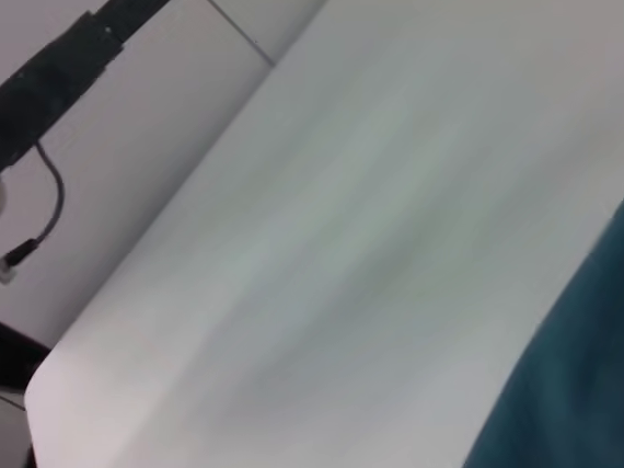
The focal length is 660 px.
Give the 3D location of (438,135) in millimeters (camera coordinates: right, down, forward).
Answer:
(84, -65, 437)

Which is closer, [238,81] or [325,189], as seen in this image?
[325,189]

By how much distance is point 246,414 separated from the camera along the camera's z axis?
16.22 inches

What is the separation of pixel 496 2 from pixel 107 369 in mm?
435

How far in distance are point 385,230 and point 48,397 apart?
0.398 m

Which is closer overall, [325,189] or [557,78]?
[557,78]

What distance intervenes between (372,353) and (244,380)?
0.361 feet

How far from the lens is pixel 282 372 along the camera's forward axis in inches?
16.11

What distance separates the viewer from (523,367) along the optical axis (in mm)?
239

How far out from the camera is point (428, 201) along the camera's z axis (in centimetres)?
40.3

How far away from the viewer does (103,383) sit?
575mm

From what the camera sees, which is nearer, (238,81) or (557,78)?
(557,78)

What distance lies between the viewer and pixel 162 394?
49.7 centimetres

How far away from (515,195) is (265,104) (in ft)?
1.261

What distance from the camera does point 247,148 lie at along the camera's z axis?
0.650 metres

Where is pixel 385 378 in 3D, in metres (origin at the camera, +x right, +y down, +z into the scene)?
(0.038, 0.075, 0.343)

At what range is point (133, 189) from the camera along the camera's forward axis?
726mm

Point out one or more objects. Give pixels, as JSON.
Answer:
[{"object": "cable", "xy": [60, 193]}]
